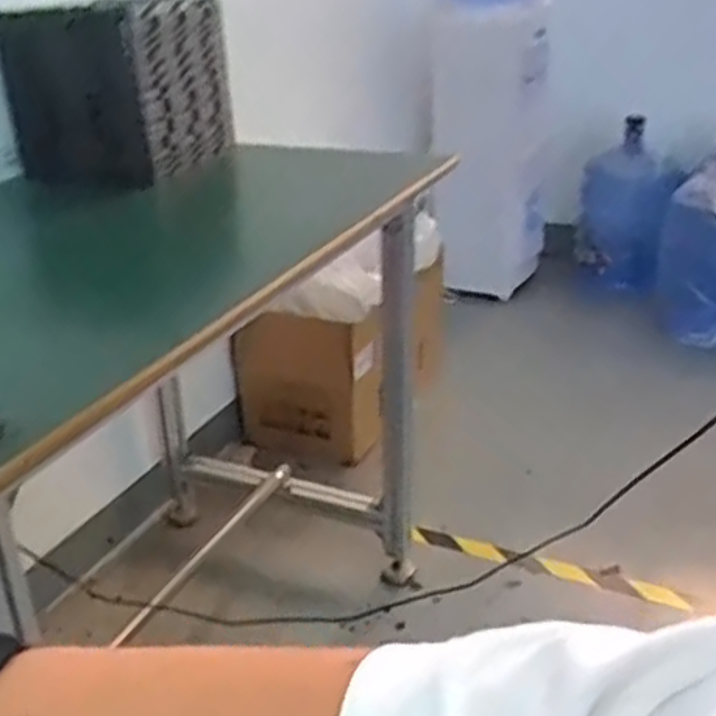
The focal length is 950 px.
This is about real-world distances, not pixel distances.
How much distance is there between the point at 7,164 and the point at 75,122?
5.80 inches

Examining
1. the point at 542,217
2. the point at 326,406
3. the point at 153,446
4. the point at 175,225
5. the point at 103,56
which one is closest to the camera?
the point at 103,56

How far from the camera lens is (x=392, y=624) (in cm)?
154.0

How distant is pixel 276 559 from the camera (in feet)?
5.592

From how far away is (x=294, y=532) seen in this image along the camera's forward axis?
170.7cm

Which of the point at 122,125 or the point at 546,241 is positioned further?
the point at 546,241

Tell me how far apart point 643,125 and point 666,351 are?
0.636 meters

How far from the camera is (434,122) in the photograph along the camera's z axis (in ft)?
8.047

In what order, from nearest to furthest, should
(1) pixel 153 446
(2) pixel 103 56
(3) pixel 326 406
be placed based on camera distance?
(2) pixel 103 56
(1) pixel 153 446
(3) pixel 326 406

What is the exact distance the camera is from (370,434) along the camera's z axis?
77.94 inches

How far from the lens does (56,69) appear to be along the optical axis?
4.170 ft

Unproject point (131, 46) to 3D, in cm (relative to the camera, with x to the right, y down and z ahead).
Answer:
(-29.4, -40.4, 124.2)

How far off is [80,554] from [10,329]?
547mm

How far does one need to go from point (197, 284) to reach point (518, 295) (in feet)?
4.470

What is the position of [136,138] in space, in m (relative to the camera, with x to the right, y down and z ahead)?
(-0.299, -0.296, 1.283)

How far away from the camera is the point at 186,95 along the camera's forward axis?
1.334 meters

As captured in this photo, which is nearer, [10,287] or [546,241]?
[10,287]

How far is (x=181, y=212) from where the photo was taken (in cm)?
137.8

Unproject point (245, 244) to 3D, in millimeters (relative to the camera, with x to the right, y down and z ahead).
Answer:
(-181, -183, 1528)

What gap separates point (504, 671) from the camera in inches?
8.38

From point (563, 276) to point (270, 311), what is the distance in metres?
0.981

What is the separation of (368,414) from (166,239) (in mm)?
710

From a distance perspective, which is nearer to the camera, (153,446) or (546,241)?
(153,446)
